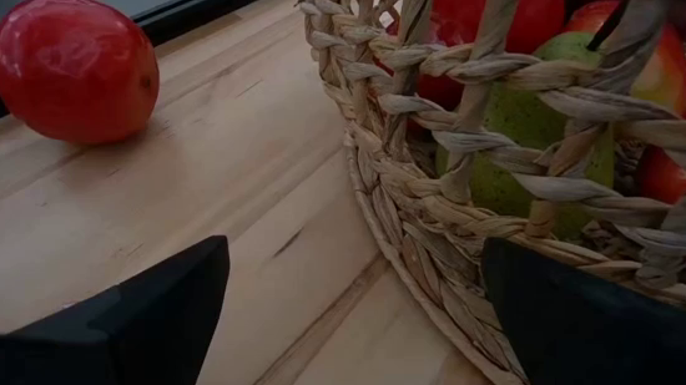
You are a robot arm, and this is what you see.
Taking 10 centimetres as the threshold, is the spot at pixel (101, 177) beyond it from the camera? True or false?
True
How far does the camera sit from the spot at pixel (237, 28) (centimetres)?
In this image, the depth of the spot at pixel (237, 28) is roughly 36.3 centimetres.
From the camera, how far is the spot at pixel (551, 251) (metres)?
Along the camera's viewing axis, the spot at pixel (551, 251) is 0.110 metres out.
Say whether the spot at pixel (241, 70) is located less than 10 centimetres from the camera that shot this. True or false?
False
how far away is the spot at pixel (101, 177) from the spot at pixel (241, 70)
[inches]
The straight-line distance between the spot at pixel (241, 70) and the spot at pixel (101, 177) is 5.4 inches.
